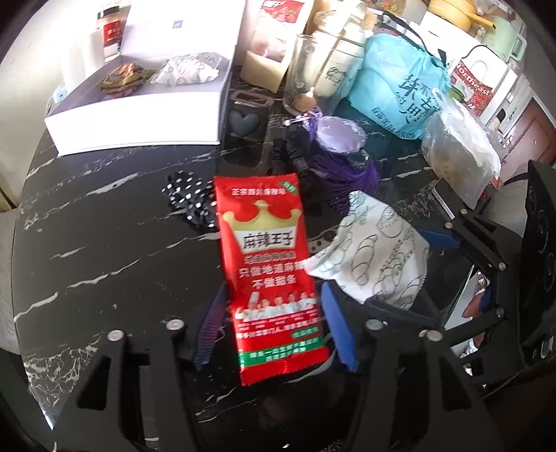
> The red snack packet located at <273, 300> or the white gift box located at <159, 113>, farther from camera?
white gift box
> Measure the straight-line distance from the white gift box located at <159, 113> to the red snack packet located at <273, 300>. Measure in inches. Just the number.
7.3
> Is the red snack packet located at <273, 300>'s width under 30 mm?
No
